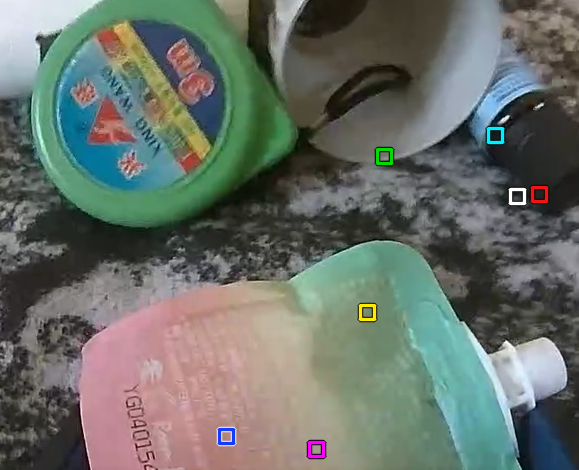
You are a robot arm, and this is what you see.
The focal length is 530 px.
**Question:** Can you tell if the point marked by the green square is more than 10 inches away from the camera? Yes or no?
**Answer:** No

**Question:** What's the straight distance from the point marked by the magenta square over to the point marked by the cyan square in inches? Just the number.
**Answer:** 4.0

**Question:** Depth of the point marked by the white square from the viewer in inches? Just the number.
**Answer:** 5.8

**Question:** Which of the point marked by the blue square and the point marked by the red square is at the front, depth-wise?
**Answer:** point marked by the blue square

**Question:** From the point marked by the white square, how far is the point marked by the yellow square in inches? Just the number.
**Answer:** 2.8

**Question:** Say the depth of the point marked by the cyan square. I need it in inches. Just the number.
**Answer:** 6.0

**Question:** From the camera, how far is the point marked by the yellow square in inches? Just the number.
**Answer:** 3.8

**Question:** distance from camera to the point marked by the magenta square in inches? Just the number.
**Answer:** 3.4

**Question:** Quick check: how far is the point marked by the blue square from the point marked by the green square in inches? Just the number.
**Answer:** 3.6

